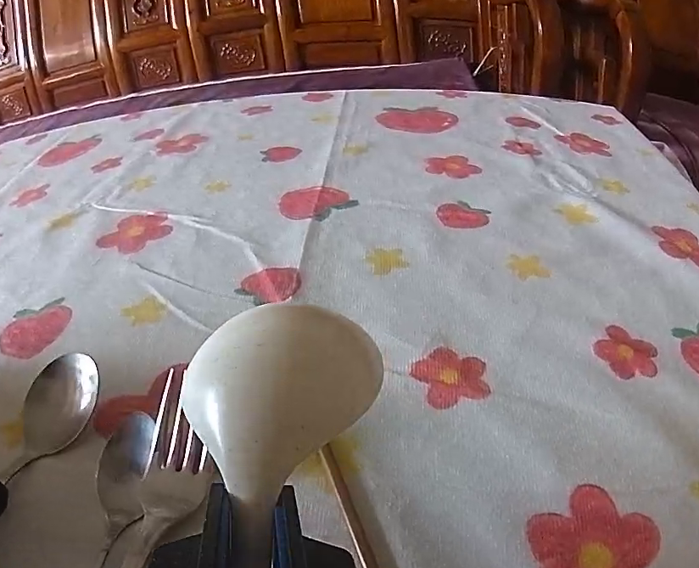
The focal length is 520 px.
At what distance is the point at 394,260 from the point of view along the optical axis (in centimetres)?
29.7

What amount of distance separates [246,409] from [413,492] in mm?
89

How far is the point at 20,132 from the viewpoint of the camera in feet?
3.637

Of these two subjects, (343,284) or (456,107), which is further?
(456,107)

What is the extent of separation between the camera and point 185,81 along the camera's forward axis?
1207 millimetres

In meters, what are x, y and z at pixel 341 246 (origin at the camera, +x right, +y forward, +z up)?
(-0.004, 0.311, 0.022)

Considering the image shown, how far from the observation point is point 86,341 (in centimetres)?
25.4

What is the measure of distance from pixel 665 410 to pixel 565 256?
11.8 centimetres

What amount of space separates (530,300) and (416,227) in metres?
0.090

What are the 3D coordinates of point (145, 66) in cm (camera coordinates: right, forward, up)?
(-48.9, 119.1, 57.8)

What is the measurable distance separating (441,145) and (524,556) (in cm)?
34.8

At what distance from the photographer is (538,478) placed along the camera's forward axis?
0.180 m

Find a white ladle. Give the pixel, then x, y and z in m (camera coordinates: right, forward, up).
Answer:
(284,367), at (-0.016, 0.125, -0.020)

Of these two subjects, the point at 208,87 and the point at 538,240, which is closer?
the point at 538,240

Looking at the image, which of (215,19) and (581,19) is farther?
(215,19)

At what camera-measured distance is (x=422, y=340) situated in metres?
0.242

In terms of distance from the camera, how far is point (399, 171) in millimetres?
392

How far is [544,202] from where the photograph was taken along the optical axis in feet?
1.148
